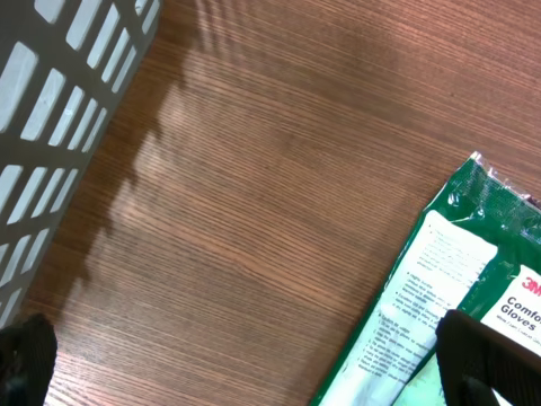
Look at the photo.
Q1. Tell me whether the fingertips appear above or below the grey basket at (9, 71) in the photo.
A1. below

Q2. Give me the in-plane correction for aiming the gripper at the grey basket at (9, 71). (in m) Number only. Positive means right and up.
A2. -0.067, 0.061

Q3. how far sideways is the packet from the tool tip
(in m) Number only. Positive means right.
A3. 0.168

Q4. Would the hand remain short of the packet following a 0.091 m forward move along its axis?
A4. yes

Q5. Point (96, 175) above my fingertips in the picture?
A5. yes

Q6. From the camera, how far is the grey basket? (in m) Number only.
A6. 0.104

